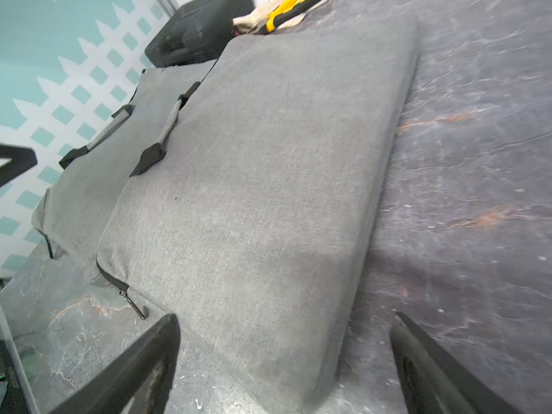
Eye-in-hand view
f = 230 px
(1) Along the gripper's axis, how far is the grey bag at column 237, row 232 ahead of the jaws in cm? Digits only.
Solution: 11.4
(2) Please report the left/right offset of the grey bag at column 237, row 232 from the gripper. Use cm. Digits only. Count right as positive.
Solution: -4.6
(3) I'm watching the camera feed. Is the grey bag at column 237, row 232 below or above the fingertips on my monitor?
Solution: above
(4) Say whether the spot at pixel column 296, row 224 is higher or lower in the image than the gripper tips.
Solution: higher
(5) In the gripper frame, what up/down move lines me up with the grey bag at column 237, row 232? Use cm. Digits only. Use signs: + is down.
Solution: 3.0
